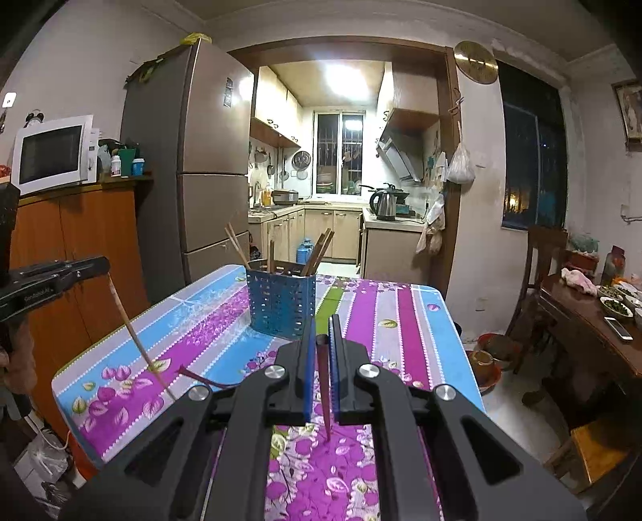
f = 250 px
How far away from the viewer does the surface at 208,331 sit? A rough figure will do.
Approximately 49 centimetres.
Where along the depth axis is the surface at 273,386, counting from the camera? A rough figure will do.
Approximately 7 centimetres.
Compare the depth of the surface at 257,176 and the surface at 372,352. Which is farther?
The surface at 257,176.
